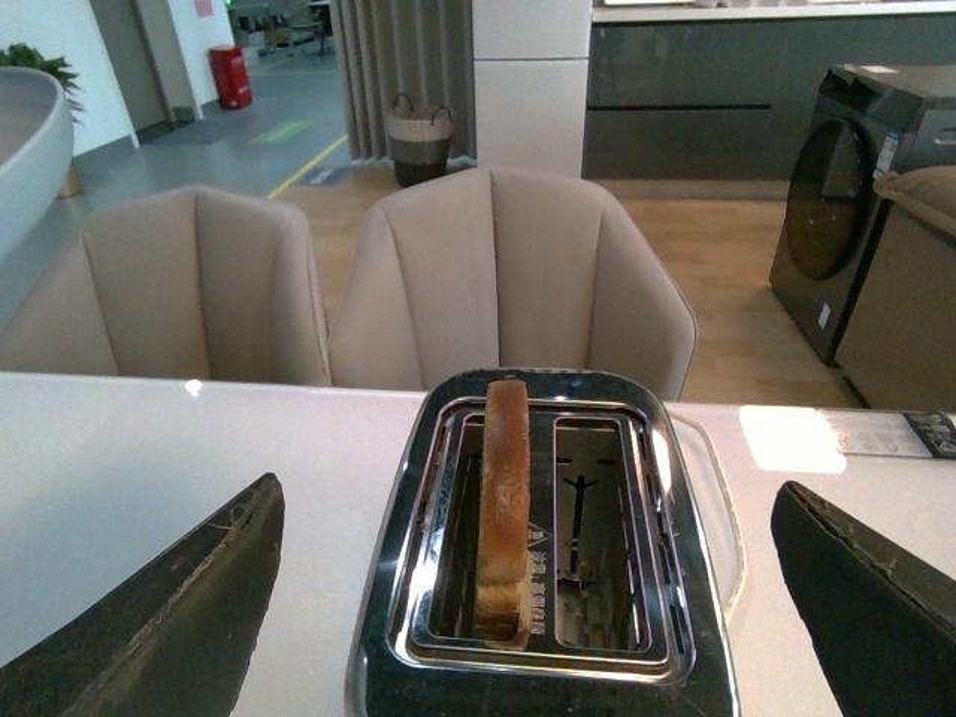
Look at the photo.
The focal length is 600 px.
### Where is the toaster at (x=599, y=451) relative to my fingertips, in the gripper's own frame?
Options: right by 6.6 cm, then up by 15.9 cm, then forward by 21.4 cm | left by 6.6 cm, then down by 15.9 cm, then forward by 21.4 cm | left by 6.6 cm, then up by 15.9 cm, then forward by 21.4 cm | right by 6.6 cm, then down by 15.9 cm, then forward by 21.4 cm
right by 6.6 cm, then down by 15.9 cm, then forward by 21.4 cm

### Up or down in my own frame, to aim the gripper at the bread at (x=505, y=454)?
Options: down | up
down

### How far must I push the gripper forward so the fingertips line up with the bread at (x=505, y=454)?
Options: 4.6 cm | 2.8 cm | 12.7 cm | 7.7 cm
12.7 cm

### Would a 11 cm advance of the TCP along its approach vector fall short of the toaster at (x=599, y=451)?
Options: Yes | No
Yes

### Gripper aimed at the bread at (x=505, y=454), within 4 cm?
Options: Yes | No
No

